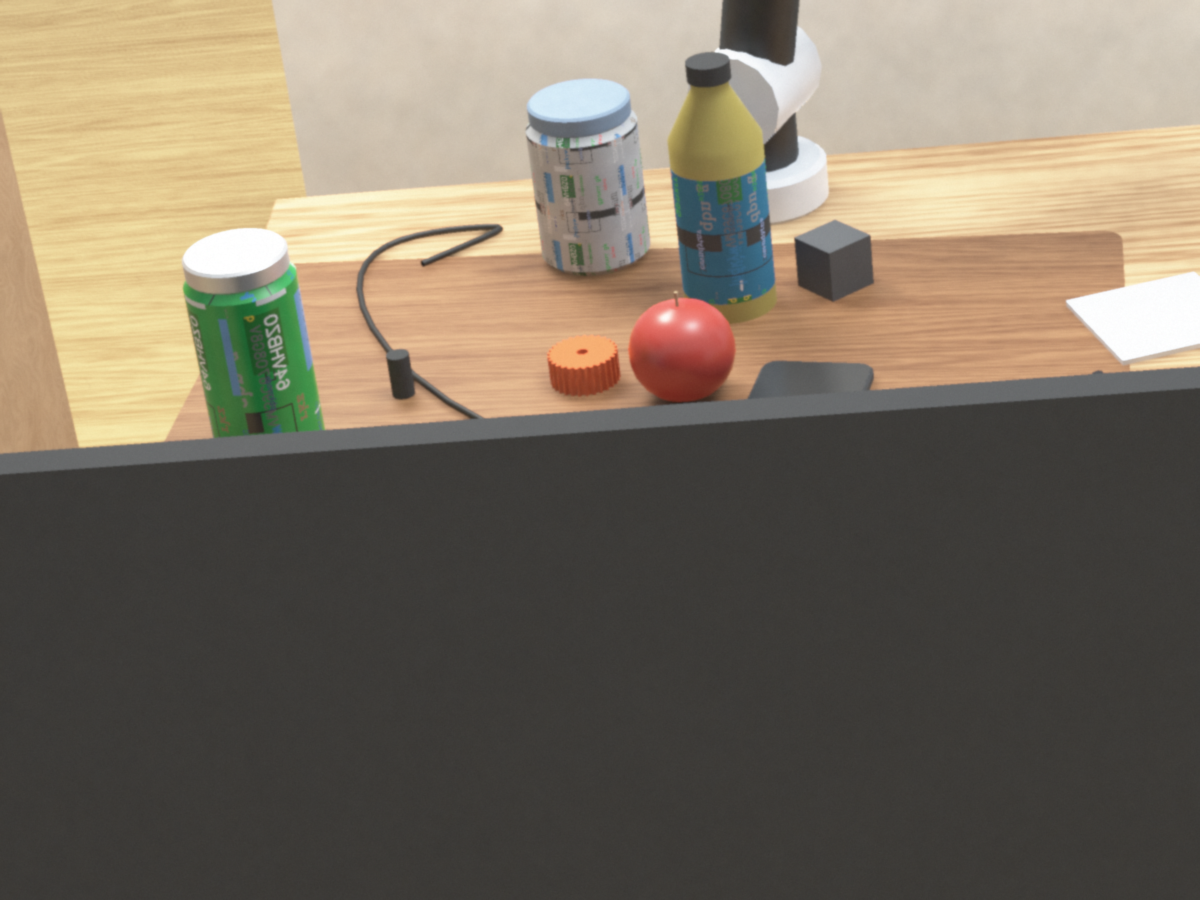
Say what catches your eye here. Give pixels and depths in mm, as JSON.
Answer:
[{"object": "cube", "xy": [834, 260], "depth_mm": 1936}]

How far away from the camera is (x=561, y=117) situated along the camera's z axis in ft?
6.46

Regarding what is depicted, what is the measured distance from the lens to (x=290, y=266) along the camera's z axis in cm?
178.6

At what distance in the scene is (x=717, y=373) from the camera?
1.82 m

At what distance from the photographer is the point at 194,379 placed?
3.31m

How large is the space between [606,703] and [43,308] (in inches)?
40.70

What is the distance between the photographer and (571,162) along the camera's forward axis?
77.79 inches

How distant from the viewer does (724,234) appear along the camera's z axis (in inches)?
74.95

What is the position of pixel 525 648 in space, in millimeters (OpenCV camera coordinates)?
(-36, 95, 1351)

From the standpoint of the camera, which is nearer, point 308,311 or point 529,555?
point 529,555

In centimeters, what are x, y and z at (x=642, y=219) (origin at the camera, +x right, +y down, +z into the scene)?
(3.0, -16.5, 202.2)

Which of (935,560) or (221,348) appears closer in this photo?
(935,560)

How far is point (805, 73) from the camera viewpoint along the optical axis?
2.05 metres

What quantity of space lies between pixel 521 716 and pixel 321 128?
1.08 meters

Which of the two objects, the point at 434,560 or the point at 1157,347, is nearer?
the point at 434,560

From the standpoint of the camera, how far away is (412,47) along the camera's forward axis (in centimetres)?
231.5

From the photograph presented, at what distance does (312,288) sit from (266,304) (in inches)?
11.76

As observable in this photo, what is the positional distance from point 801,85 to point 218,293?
1.663 ft
